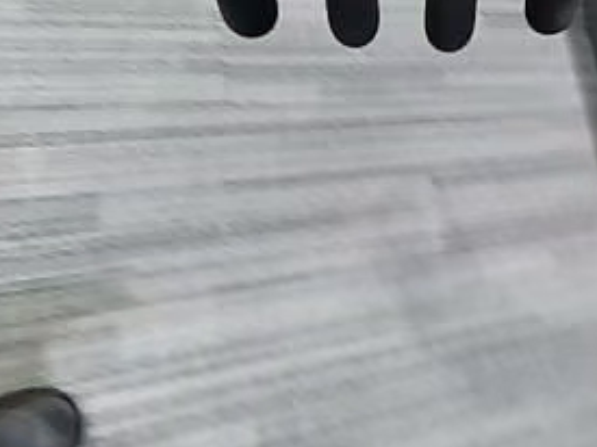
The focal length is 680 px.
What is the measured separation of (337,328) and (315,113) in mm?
199

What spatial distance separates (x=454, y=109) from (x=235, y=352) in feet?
1.04

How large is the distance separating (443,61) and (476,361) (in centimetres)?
30.6

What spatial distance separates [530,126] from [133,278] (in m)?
0.42

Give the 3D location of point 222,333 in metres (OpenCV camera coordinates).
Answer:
(-0.060, 0.090, 0.590)

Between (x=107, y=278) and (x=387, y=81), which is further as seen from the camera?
(x=387, y=81)

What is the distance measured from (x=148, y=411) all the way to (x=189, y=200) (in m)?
0.17

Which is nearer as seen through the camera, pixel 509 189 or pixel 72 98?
pixel 72 98

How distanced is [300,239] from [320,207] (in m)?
0.04

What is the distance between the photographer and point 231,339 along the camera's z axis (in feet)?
1.94

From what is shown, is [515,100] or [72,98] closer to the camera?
[72,98]

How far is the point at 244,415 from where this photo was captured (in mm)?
585

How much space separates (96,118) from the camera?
1.948 feet

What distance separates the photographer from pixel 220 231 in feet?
1.97

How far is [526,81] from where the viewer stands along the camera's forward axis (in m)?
0.70

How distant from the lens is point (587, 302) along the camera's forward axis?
0.68m

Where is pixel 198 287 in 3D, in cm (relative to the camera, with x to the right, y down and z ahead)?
(-7.9, 5.2, 59.1)

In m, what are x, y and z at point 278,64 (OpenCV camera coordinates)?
(-0.017, -0.147, 0.635)

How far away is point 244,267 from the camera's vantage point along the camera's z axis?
60.2 centimetres

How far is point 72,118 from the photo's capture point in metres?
0.59

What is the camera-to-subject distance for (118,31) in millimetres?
607
